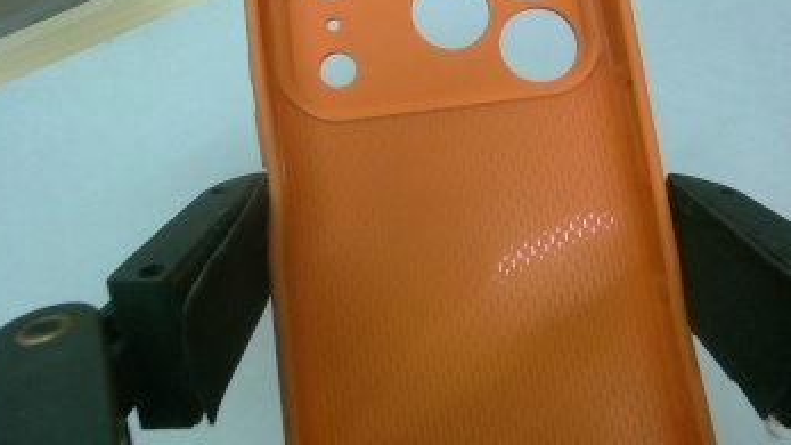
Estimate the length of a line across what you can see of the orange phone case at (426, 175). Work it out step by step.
Physical span ~ 6.8 cm
Edges: (271, 190), (657, 154)
Span in the image = sqrt((657 - 271)**2 + (190 - 154)**2) = 388 px
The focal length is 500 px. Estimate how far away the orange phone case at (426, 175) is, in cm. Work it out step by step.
Depth = focal length * physical span / span in the image = 500 * 6.8 / 388 = 8.8 cm
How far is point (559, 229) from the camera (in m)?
0.09
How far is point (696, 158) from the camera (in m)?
0.20
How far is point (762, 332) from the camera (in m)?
0.07
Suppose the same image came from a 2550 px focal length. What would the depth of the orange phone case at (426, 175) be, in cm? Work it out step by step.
Depth = focal length * physical span / span in the image = 2550 * 6.8 / 388 = 44.7 cm
